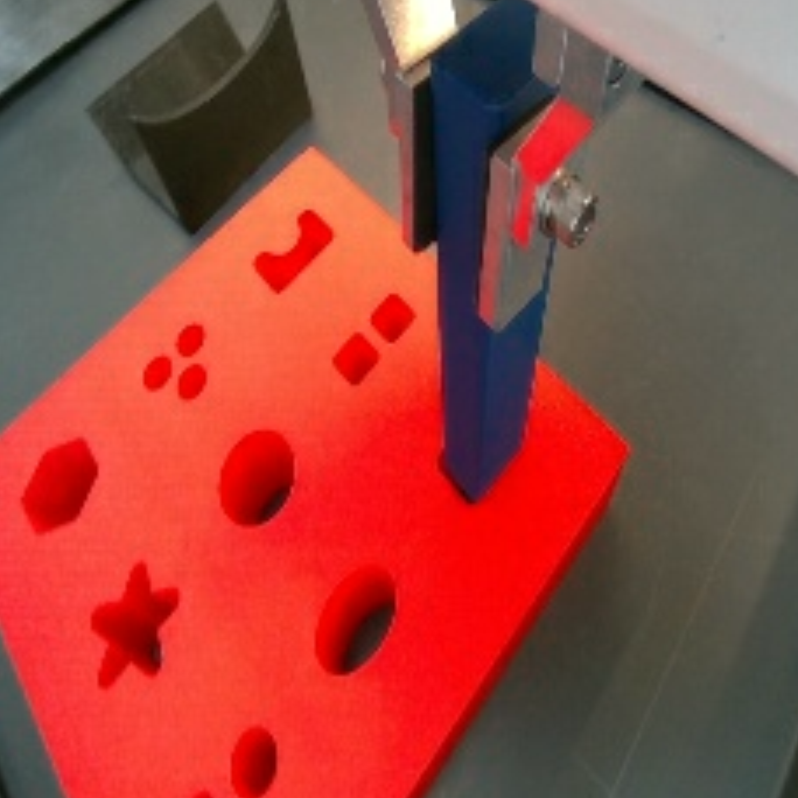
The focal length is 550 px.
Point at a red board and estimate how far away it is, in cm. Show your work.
Pixel: (201, 519)
Edges: (78, 367), (457, 726)
Span in the image = √((457 − 78)² + (726 − 367)²) = 522 px
Physical span ≈ 23.0 cm
Distance = focal length × physical span / span in the image = 550 × 23.0 / 522 = 24.2 cm
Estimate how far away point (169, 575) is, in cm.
23.4
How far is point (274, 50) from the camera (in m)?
0.376
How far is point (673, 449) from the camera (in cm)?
29.1
